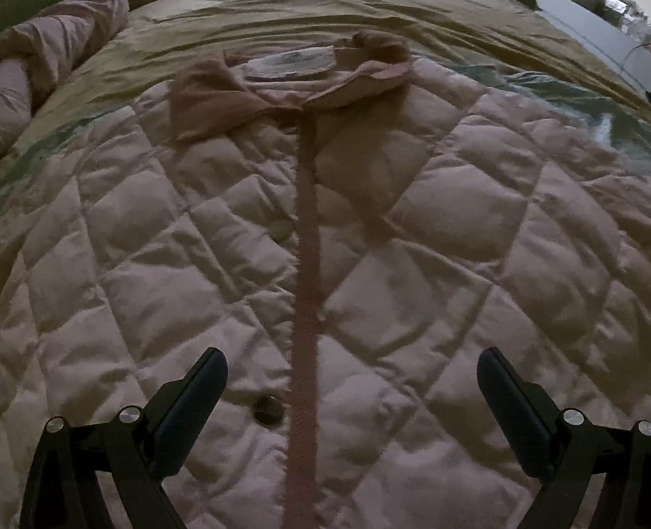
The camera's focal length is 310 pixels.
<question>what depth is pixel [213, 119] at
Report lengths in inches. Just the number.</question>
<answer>8.2</answer>
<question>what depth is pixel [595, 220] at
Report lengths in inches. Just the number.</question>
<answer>5.5</answer>
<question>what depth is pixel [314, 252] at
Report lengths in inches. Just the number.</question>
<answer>6.3</answer>
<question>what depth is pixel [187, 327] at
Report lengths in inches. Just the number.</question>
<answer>5.4</answer>
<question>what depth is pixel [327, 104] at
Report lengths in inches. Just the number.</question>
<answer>8.4</answer>
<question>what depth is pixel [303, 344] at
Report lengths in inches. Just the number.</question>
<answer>5.3</answer>
